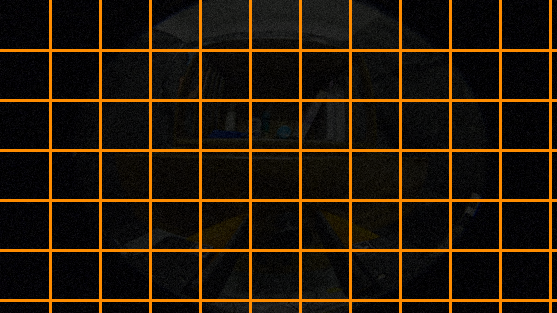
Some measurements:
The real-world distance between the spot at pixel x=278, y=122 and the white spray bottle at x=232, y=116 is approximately 23.0 cm.
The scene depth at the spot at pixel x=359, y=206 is 14.6 cm.
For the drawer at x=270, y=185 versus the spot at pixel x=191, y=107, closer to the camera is the drawer at x=270, y=185.
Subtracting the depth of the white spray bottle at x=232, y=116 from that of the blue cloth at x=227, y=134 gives -8.5 cm.
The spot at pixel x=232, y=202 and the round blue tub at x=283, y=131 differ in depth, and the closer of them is the spot at pixel x=232, y=202.
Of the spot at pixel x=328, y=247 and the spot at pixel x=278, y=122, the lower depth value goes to the spot at pixel x=328, y=247.
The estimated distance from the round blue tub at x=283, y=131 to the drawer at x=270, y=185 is 22.8 cm.
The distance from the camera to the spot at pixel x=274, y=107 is 65.3 cm.
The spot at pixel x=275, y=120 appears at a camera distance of 66.5 cm.
